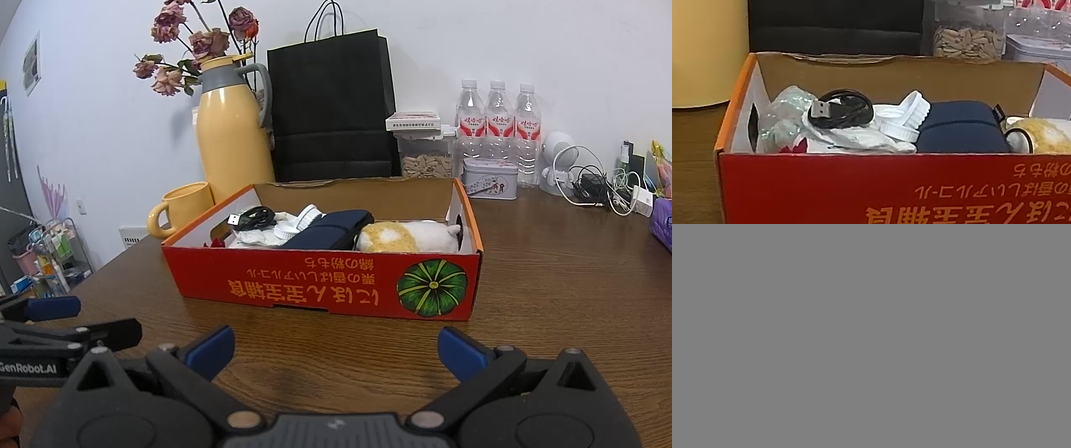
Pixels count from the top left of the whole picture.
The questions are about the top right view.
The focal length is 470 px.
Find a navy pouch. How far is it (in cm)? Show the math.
Pixel: (960, 133)
Edge pixels: (920, 126), (1001, 126)
Apparent size = 1001 - 920 = 81 px
Real size ≈ 6.3 cm
Depth = focal length × real size / apparent size = 470 × 6.3 / 81 = 36.6 cm
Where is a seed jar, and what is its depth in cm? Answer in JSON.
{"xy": [966, 25], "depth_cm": 61.1}
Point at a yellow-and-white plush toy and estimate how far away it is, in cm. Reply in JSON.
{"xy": [1051, 133], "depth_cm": 34.3}
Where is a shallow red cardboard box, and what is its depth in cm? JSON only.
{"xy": [935, 204], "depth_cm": 28.9}
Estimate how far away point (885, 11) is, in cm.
61.3
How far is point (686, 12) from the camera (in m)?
0.471
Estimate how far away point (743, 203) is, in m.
0.279
